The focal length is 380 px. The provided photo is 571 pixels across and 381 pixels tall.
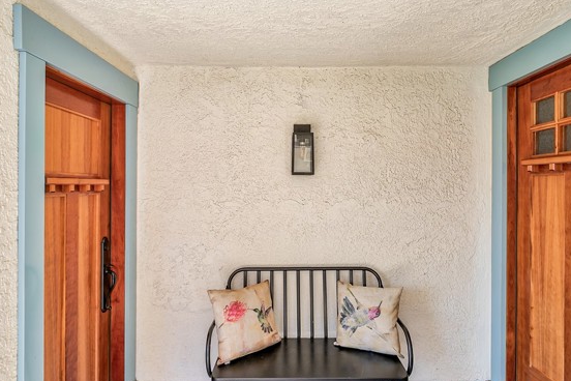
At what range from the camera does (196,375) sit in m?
2.88

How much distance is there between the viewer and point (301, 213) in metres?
2.83

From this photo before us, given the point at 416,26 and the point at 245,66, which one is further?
the point at 245,66

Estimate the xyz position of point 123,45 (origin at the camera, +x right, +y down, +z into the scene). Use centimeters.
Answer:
(-102, -92, 244)

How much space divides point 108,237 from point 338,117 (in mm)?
1851

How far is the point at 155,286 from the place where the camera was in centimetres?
288

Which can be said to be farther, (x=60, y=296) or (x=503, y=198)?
(x=503, y=198)

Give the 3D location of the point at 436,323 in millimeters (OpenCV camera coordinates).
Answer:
(1135, 1001, 2822)

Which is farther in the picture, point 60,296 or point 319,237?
point 319,237

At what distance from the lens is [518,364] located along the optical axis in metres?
2.63

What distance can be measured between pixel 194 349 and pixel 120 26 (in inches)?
88.0

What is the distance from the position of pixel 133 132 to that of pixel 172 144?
0.91 ft

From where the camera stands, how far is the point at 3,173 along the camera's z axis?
1550 millimetres

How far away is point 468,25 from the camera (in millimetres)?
2069

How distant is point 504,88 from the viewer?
2.63 metres

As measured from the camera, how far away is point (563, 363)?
2.18 metres

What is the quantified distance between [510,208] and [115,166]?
9.19 ft

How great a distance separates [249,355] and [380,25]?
212cm

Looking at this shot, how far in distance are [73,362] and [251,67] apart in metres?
2.23

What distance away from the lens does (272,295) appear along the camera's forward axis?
2835 millimetres

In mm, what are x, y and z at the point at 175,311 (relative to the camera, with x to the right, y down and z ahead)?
(-817, 897, 2875)
